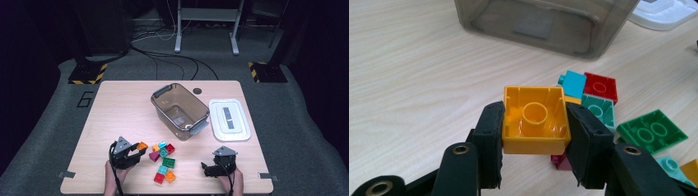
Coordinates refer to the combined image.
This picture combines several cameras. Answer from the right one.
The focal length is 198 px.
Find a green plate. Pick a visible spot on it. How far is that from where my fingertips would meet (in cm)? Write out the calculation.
Where the fingertips would meet: pixel (533, 121), depth: about 11.4 cm
Green plate: pixel (651, 133), depth: about 16.6 cm
Ahead = object depth - fingertip depth = 16.6 - 11.4 = 5.2 cm
Right of the fingertips: about 10.4 cm
Down from the fingertips: about 1.3 cm
Distance = sqrt(ahead^2 + right^2 + down^2) = sqrt(5.2^2 + 10.4^2 + 1.3^2) = 11.7 cm
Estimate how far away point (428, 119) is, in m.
0.178
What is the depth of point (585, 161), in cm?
7.6
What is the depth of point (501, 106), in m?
0.102
